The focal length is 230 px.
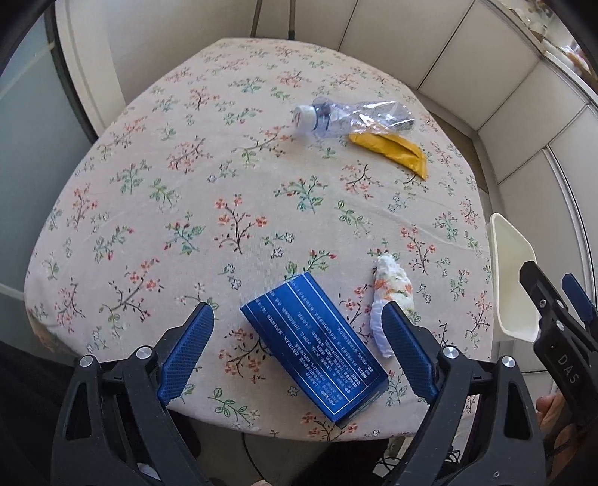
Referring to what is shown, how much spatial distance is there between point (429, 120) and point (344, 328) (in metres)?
0.46

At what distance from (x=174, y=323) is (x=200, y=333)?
0.10 metres

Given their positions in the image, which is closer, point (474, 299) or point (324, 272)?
point (324, 272)

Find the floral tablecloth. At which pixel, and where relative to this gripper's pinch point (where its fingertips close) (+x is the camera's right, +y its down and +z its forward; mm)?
(209, 194), offset (-88, -84, 83)

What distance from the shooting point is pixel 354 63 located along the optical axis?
1.208 ft

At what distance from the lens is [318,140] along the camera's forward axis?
271 mm

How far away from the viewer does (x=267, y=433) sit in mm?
147

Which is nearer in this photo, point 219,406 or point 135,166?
point 219,406

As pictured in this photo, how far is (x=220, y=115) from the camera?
0.26 metres

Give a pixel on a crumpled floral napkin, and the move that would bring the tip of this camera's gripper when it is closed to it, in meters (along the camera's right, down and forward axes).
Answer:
(391,295), offset (0.081, 0.010, 0.056)

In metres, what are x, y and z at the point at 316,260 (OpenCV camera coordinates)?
(0.016, 0.015, 0.212)

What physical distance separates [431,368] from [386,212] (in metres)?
0.21

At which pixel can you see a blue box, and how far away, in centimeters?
[313, 346], 14.6 centimeters

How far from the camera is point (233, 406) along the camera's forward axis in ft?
0.50

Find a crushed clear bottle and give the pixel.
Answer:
(351, 116)

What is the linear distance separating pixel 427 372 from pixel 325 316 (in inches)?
3.76

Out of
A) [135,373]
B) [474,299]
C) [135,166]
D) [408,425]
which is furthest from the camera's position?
[474,299]

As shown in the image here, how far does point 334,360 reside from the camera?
0.14 meters

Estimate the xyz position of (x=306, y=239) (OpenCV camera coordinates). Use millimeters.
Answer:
(7, -5, 218)

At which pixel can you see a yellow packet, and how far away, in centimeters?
(391, 151), 27.7 centimeters

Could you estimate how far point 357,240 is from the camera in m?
0.23

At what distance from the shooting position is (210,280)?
0.19 meters
